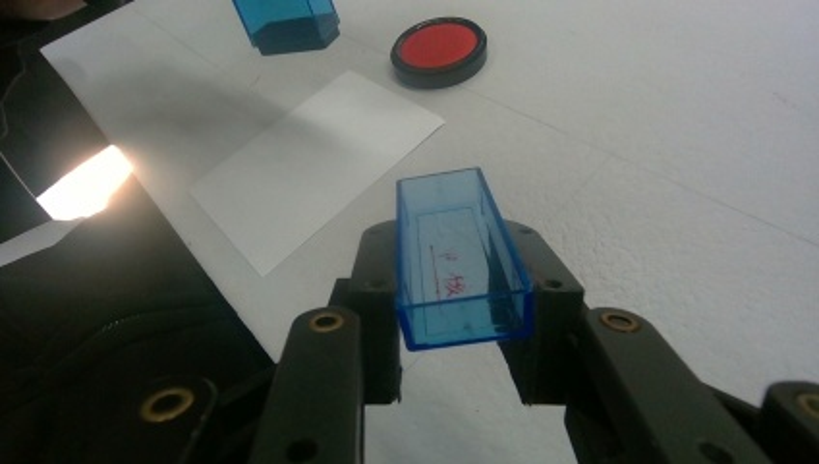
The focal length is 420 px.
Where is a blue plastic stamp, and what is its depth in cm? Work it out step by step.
Pixel: (464, 285)
Opposite edges: (399, 265), (514, 251)
Size in pixels = √((514 - 399)² + (265 - 251)²) = 116 px
Actual size ≈ 2.4 cm
Distance from the camera = focal length × actual size / size in pixels = 420 × 2.4 / 116 = 8.7 cm
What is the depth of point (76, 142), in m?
0.360
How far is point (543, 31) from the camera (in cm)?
30.3
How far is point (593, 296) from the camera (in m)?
0.186
